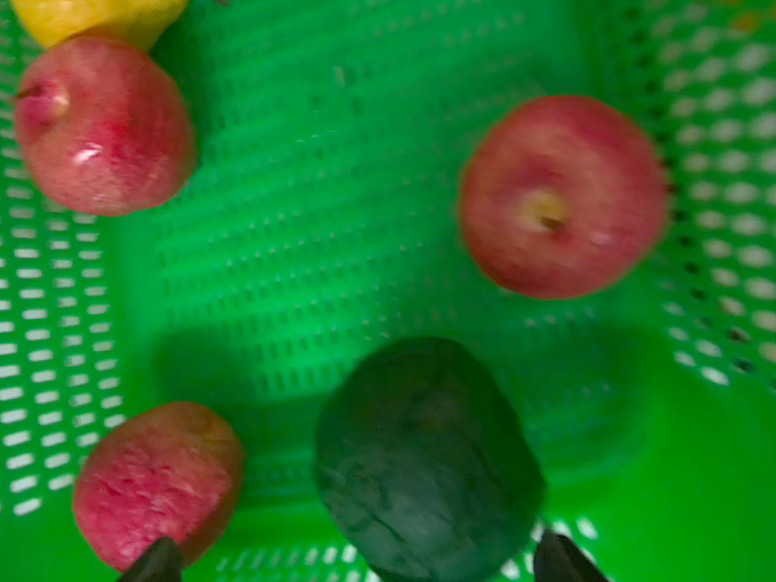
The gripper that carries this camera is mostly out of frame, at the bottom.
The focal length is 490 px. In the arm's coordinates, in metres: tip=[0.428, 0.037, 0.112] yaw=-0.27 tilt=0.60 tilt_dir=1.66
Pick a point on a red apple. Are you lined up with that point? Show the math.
Red apple: at (562, 196)
Going straight down, the gripper lands at: (382, 509)
Error right in the image ≈ 0.046 m
Error up in the image ≈ 0.076 m
Image right, in the arm's axes = (cos(yaw), sin(yaw)) = (cos(-0.27), sin(-0.27)) = (0.964, -0.267)
Image up, in the arm's axes = (-sin(yaw), cos(yaw)) = (0.267, 0.964)
Move = error right · image right + error up · image up = 0.046 · (0.964, -0.267) + 0.076 · (0.267, 0.964) = (0.065, 0.061) m
Goal = tip + move = (0.428, 0.037) + (0.065, 0.061) = (0.493, 0.098) m
Distance to move = √(0.065² + 0.061²) = 0.089 m
Lined up (within 0.02 m)? 0.089 ≥ 0.02, so no
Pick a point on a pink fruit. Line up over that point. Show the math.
Pink fruit: at (157, 477)
Going straight down, the gripper lands at: (382, 509)
Error right in the image ≈ -0.076 m
Error up in the image ≈ -0.001 m
Image right, in the arm's axes = (cos(yaw), sin(yaw)) = (cos(-0.27), sin(-0.27)) = (0.964, -0.267)
Image up, in the arm's axes = (-sin(yaw), cos(yaw)) = (0.267, 0.964)
Move = error right · image right + error up · image up = -0.076 · (0.964, -0.267) + (-0.001) · (0.267, 0.964) = (-0.074, 0.019) m
Goal = tip + move = (0.428, 0.037) + (-0.074, 0.019) = (0.354, 0.056) m
Distance to move = √((-0.074)² + 0.019²) = 0.076 m
Lined up already (within 0.02 m)? 0.076 ≥ 0.02, so no
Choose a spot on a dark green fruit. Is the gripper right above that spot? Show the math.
Dark green fruit: at (426, 466)
Going straight down, the gripper lands at: (382, 509)
Error right in the image ≈ 0.011 m
Error up in the image ≈ 0.011 m
Image right, in the arm's axes = (cos(yaw), sin(yaw)) = (cos(-0.27), sin(-0.27)) = (0.964, -0.267)
Image up, in the arm's axes = (-sin(yaw), cos(yaw)) = (0.267, 0.964)
Move = error right · image right + error up · image up = 0.011 · (0.964, -0.267) + 0.011 · (0.267, 0.964) = (0.014, 0.008) m
Goal = tip + move = (0.428, 0.037) + (0.014, 0.008) = (0.442, 0.045) m
Distance to move = √(0.014² + 0.008²) = 0.016 m
Lined up (within 0.02 m)? 0.016 < 0.02, so yes
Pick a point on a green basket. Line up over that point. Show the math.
Green basket: at (324, 165)
Going straight down, the gripper lands at: (382, 509)
Error right in the image ≈ -0.034 m
Error up in the image ≈ 0.105 m
Image right, in the arm's axes = (cos(yaw), sin(yaw)) = (cos(-0.27), sin(-0.27)) = (0.964, -0.267)
Image up, in the arm's axes = (-sin(yaw), cos(yaw)) = (0.267, 0.964)
Move = error right · image right + error up · image up = -0.034 · (0.964, -0.267) + 0.105 · (0.267, 0.964) = (-0.005, 0.110) m
Goal = tip + move = (0.428, 0.037) + (-0.005, 0.110) = (0.423, 0.147) m
Distance to move = √((-0.005)² + 0.110²) = 0.110 m
Lined up already (within 0.02 m)? 0.110 ≥ 0.02, so no
